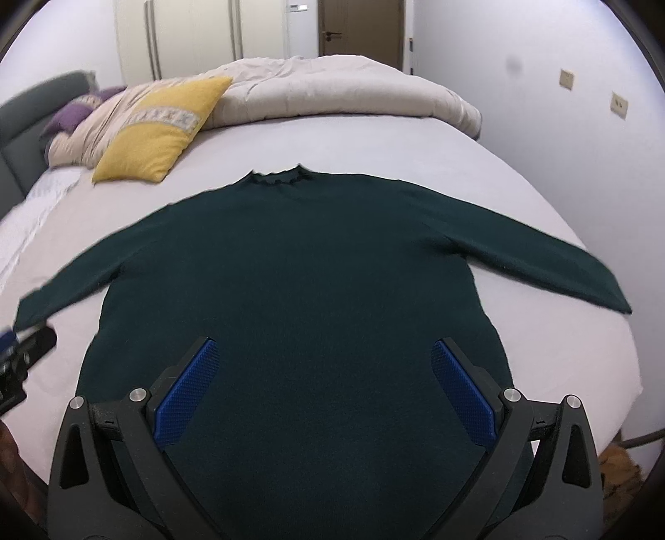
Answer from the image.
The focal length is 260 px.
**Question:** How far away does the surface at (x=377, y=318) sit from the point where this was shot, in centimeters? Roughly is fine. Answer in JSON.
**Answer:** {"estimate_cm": 25}

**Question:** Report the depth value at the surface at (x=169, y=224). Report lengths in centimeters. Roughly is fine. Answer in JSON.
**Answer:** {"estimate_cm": 38}

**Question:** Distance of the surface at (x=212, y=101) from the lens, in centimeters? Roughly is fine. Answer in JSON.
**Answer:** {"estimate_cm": 67}

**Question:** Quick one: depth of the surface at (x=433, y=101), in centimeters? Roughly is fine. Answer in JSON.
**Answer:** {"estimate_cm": 75}

